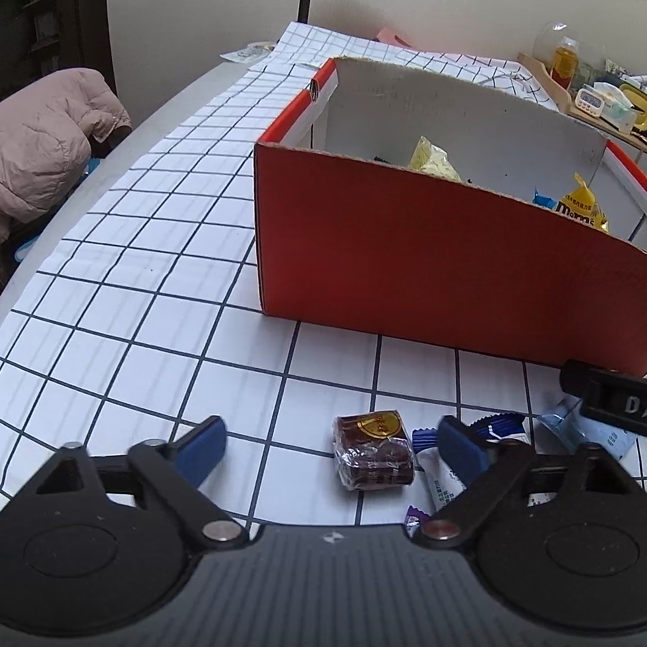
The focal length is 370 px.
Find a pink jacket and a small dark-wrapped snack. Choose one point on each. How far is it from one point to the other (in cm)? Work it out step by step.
Pink jacket: pixel (68, 108), depth ≈ 63.1 cm
Small dark-wrapped snack: pixel (373, 450), depth ≈ 14.5 cm
Gap in the image plane ≈ 91.1 cm
Depth gap = 63.1 - 14.5 = 48.6 cm
Total distance = √(gap in the image plane² + depth gap²) = √(91.1² + 48.6²) = 103.3 cm
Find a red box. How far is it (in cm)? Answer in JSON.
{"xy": [367, 246], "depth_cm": 16.0}
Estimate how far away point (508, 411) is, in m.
0.19
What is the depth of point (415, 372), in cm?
20.1
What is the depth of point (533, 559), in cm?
4.7
